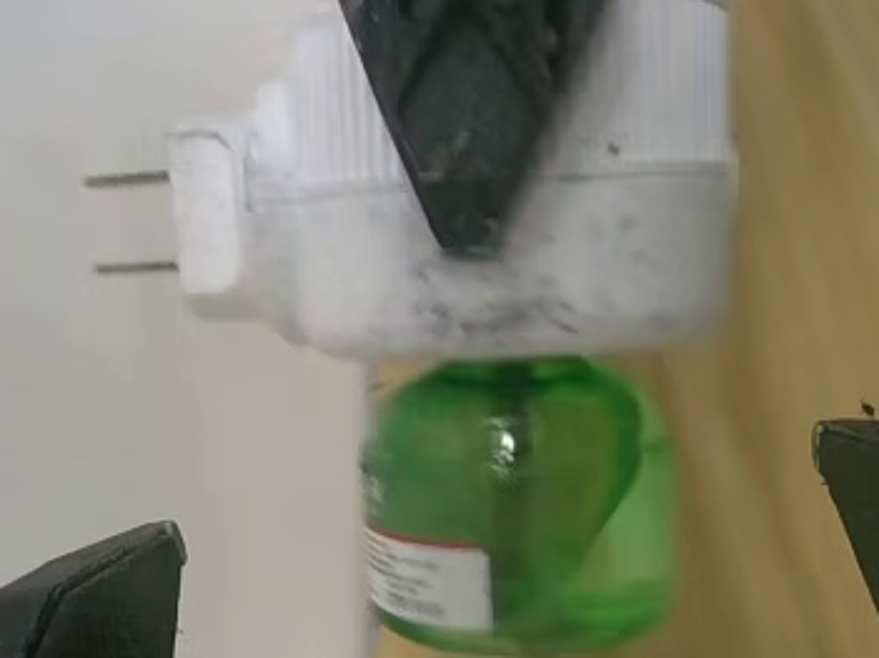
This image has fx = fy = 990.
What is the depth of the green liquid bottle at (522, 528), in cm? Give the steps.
Actual size ≈ 3.5 cm
Edges: (512, 362), (530, 651)
Apparent size = √((530 − 512)² + (651 − 362)²) = 290 px
Depth = focal length × actual size / apparent size = 990 × 3.5 / 290 = 11.9 cm
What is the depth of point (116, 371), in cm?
27.6
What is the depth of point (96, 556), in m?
0.09
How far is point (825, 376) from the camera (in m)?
0.24
